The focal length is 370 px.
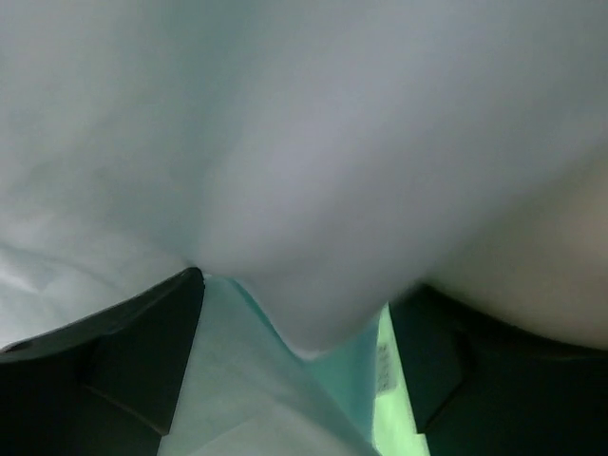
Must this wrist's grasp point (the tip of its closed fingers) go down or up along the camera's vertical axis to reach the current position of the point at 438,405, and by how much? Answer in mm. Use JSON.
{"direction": "down", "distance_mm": 26}

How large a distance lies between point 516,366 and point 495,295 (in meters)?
0.047

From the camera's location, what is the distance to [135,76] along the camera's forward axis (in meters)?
0.136

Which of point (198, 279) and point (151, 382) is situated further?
point (198, 279)

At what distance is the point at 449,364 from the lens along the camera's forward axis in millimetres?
81

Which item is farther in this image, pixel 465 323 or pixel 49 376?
pixel 465 323

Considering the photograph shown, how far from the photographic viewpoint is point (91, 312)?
0.525ft

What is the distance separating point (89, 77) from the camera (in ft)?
0.456

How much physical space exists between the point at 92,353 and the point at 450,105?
0.101 m

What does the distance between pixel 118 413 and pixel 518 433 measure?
8.1 centimetres

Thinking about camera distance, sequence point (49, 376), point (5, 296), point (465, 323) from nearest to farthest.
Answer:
point (49, 376) → point (465, 323) → point (5, 296)

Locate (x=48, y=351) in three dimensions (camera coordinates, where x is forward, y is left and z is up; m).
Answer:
(0.067, 0.047, -0.022)

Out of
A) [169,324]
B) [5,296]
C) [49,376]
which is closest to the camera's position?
[49,376]

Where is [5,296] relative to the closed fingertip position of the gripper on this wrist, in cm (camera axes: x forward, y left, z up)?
(0.1, 11.8, -1.0)

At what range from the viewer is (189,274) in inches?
5.33

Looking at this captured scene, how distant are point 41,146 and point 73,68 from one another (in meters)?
0.035

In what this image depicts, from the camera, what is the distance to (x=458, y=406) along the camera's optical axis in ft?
0.254

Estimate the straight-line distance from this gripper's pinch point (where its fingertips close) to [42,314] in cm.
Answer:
10.8

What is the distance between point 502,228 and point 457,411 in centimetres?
4.7

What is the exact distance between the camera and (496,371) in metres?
0.062

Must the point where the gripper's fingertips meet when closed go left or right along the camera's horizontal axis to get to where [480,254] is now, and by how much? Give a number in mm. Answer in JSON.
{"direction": "right", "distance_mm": 53}

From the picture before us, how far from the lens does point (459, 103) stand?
3.69 inches

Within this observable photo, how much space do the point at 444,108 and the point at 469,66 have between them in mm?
11

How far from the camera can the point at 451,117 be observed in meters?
0.095

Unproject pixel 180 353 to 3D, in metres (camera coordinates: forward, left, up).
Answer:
(0.122, 0.042, -0.040)

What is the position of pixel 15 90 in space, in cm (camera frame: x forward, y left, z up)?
(14.2, 11.3, 5.5)

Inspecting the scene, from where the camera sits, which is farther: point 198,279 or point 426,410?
point 198,279
